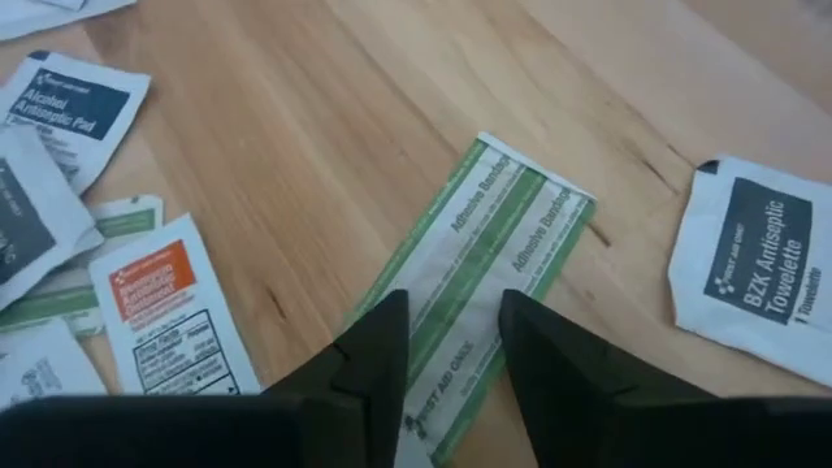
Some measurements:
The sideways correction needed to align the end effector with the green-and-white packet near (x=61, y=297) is 7 cm left.
